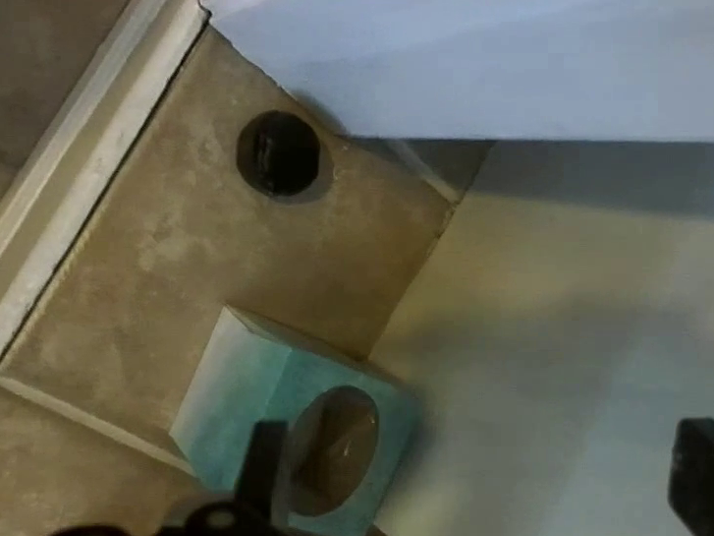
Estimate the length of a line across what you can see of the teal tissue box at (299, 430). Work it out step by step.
Real size ≈ 16.4 cm
Opposite edges: (192, 382), (394, 474)
Size in the image = √((394 - 192)² + (474 - 382)²) = 222 px
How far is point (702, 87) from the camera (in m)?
0.249
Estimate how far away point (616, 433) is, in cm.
41.3
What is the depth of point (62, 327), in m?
0.492
